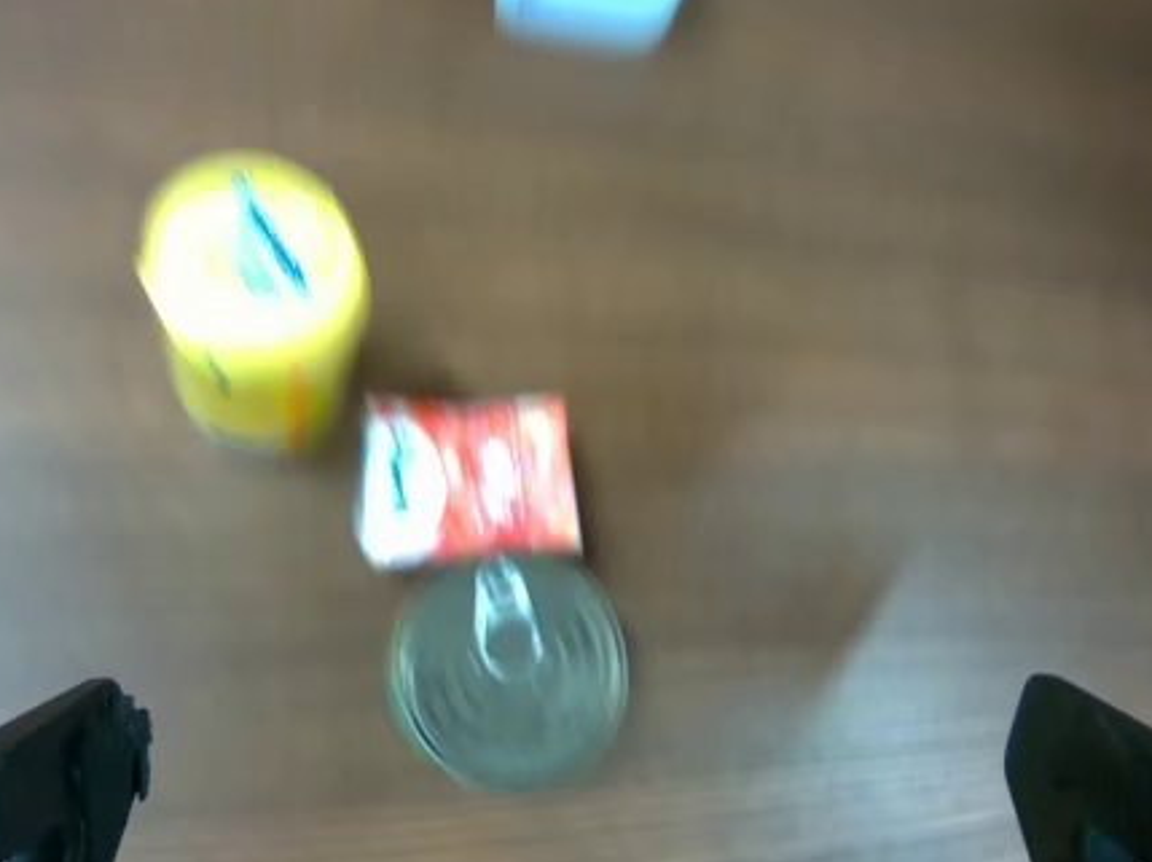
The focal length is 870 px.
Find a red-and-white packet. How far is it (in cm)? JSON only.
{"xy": [471, 473], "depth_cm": 29.1}
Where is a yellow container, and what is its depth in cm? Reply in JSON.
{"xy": [248, 256], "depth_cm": 22.4}
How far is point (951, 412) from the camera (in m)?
0.412
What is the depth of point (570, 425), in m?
0.345
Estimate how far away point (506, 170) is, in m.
0.375
